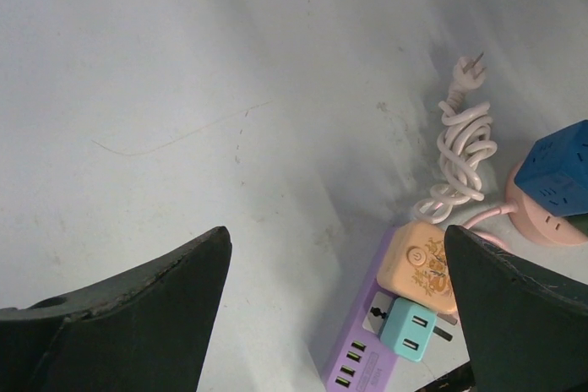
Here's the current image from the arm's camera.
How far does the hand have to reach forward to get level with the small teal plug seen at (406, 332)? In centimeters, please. about 0.8 centimeters
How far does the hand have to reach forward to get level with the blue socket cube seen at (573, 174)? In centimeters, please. about 11.7 centimeters
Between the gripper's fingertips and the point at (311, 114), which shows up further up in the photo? the point at (311, 114)
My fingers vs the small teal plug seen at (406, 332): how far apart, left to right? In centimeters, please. 5.0 centimeters to the right
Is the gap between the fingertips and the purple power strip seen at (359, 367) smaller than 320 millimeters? yes
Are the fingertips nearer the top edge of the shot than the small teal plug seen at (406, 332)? yes
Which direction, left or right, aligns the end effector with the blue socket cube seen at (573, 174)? right
